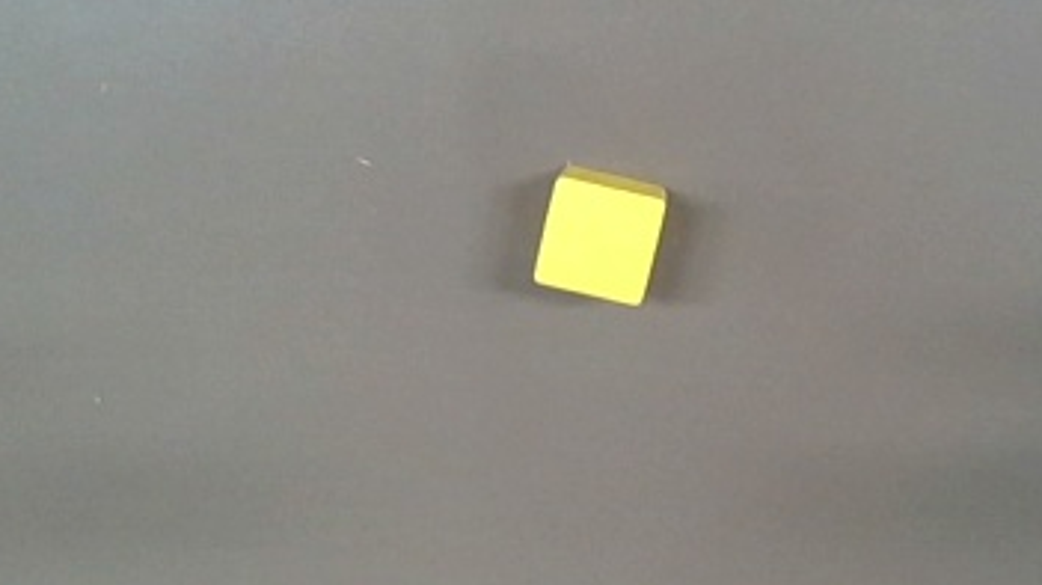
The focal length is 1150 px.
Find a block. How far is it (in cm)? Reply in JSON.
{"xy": [598, 236], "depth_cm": 50.9}
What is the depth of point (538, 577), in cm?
59.9
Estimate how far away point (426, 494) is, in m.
0.59
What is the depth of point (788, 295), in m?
0.56
